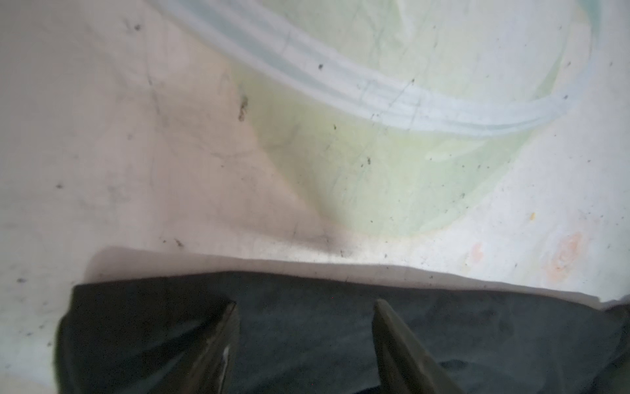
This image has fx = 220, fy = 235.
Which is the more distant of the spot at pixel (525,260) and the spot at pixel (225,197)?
the spot at pixel (525,260)
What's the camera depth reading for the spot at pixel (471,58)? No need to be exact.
112 mm
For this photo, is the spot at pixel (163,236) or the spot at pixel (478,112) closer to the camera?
the spot at pixel (163,236)
